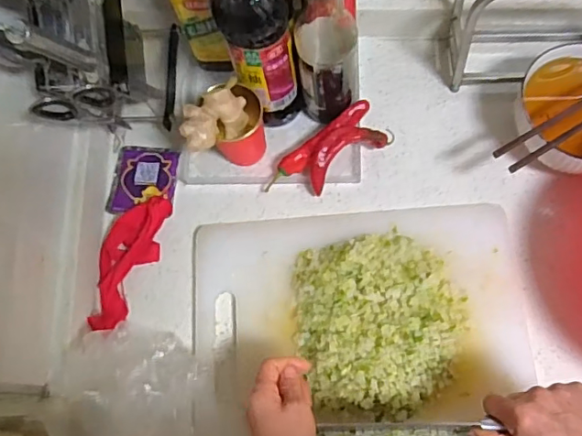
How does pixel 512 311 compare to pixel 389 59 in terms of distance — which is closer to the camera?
pixel 512 311

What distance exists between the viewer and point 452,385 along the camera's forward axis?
1.755 ft

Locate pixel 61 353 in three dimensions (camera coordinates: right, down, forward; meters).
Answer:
(-0.227, 0.139, 0.564)

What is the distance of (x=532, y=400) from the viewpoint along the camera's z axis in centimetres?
40.5

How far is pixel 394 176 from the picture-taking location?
0.647 metres

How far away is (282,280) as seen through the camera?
0.597 m

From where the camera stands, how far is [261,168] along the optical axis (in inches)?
26.43

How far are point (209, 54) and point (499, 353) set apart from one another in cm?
50.0

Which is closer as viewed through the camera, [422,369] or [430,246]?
[422,369]

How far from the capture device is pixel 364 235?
0.596 meters

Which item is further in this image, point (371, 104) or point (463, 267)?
point (371, 104)

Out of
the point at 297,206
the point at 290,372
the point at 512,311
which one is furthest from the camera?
the point at 297,206

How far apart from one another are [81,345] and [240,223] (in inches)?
8.27

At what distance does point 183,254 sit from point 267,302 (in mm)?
119

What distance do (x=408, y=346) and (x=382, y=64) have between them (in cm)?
38.0

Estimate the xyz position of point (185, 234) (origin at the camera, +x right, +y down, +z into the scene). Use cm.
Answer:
(-12.0, 2.2, 64.6)

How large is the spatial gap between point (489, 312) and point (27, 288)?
18.90 inches

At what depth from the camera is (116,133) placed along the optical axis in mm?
699

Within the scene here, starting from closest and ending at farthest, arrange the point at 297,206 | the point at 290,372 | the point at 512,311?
the point at 290,372 < the point at 512,311 < the point at 297,206

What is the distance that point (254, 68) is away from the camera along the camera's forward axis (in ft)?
1.898

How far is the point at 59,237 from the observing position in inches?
23.64

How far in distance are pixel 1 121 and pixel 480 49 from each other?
1.871 ft

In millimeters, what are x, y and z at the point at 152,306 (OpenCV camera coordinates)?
(-153, 103, 625)
